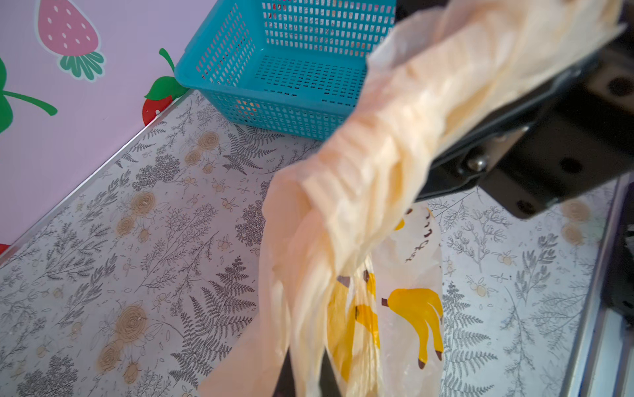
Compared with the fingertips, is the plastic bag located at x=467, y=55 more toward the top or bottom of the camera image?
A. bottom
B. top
B
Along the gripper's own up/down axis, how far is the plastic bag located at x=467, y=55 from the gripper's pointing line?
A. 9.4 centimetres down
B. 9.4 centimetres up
B
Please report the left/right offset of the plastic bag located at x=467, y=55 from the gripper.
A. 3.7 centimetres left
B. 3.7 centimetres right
B
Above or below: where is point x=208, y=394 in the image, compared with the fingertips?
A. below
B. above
A
